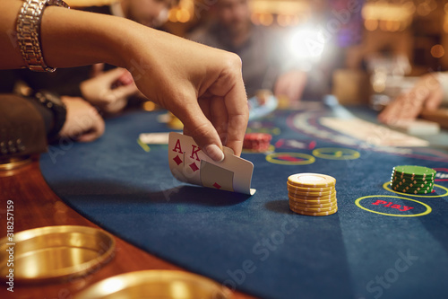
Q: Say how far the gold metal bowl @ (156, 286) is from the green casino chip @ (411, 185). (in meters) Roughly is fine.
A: Somewhere around 0.28 m.
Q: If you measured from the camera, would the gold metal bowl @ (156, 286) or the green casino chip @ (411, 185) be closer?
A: The gold metal bowl is the nearer one.
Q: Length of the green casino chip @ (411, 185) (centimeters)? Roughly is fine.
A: Approximately 4 cm.
